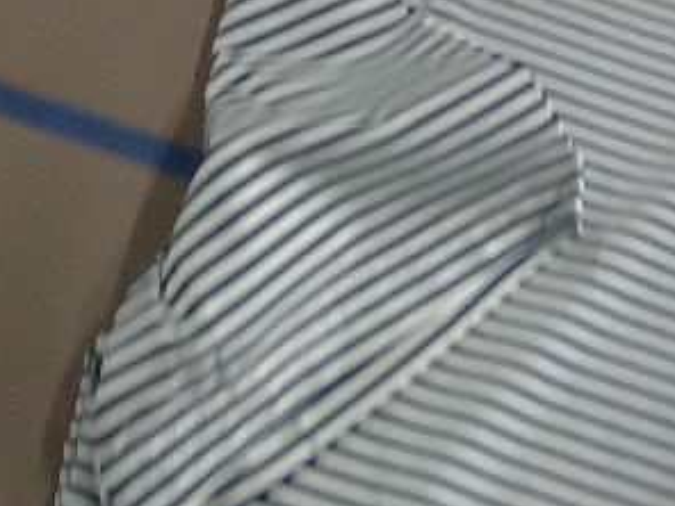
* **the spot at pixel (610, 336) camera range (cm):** 33.0
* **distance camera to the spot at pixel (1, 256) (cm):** 29.0
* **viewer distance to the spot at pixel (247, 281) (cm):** 29.6
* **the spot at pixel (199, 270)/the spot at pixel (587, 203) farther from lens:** spot at pixel (587, 203)
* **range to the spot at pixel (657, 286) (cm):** 33.9
